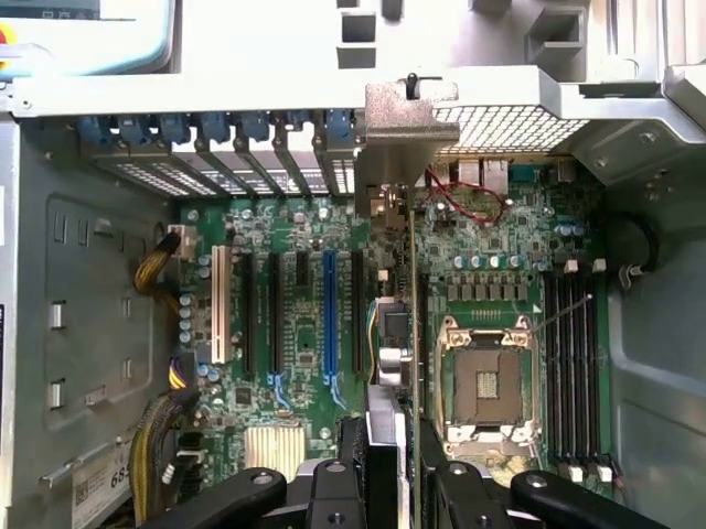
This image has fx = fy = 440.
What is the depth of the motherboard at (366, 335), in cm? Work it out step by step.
Real size: about 31.7 cm
Endpoints: (180, 341), (606, 328)
Apparent size = sqrt((606 - 180)^2 + (341 - 328)^2) = 426 px
Depth = focal length * real size / apparent size = 440 * 31.7 / 426 = 32.7 cm
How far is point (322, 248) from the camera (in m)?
0.33
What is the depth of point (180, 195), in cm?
32.1
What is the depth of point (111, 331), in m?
0.26
